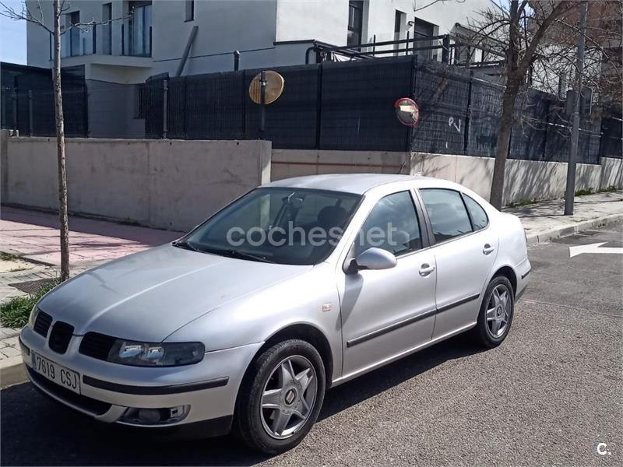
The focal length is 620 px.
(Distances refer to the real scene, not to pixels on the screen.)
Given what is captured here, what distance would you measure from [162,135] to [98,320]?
11332 millimetres

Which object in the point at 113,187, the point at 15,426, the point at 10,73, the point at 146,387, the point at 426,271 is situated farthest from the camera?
the point at 10,73

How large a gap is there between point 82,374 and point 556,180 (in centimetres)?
1803

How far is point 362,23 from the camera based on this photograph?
22.0 metres

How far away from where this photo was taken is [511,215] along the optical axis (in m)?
6.32

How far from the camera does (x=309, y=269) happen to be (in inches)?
156

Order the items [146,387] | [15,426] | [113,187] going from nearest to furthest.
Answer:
[146,387]
[15,426]
[113,187]

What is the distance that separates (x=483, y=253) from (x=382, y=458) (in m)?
2.37

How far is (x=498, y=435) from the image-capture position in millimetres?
3943

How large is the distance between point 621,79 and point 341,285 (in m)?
13.4

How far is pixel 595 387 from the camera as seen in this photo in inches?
188

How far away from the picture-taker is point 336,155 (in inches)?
479

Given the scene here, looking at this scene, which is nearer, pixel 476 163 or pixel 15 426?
pixel 15 426

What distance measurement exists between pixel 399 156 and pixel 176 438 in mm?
8980

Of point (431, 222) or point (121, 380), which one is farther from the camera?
point (431, 222)

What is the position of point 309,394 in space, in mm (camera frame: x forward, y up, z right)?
(3781, -980, -12)

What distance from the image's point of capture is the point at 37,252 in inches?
374

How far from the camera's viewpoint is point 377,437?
3.87 meters

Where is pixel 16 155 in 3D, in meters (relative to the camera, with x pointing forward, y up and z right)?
(16.53, 2.09, -7.86)

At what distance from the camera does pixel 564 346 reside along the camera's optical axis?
18.9 feet

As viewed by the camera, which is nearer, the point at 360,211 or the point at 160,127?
the point at 360,211

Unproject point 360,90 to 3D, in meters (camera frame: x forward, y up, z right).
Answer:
(12.05, 2.78, 0.95)

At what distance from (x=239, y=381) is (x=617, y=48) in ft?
62.2
